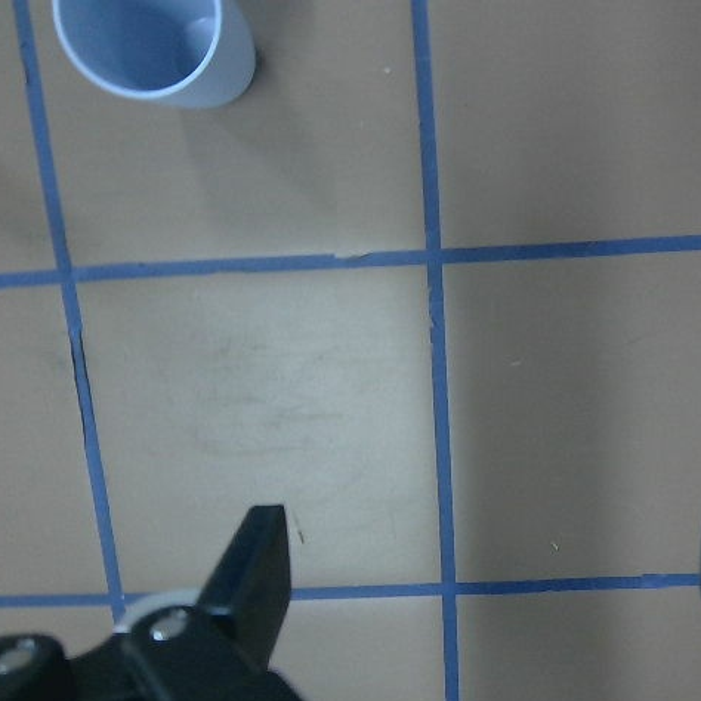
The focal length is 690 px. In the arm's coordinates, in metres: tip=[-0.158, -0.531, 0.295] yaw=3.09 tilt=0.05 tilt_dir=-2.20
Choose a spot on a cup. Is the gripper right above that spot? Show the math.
Cup: at (176, 52)
Spot straight below the gripper: (460, 335)
Error right in the image ≈ -0.171 m
Error up in the image ≈ 0.178 m
Image right, in the arm's axes = (cos(yaw), sin(yaw)) = (cos(3.09), sin(3.09)) = (-0.999, 0.052)
Image up, in the arm's axes = (-sin(yaw), cos(yaw)) = (-0.052, -0.999)
Move = error right · image right + error up · image up = -0.171 · (-0.999, 0.052) + 0.178 · (-0.052, -0.999) = (0.162, -0.187) m
Target = tip + move = (-0.158, -0.531) + (0.162, -0.187) = (0.004, -0.718) m
Length of the move = √(0.162² + (-0.187)²) = 0.247 m
Lined up (within 0.02 m)? 0.247 ≥ 0.02, so no
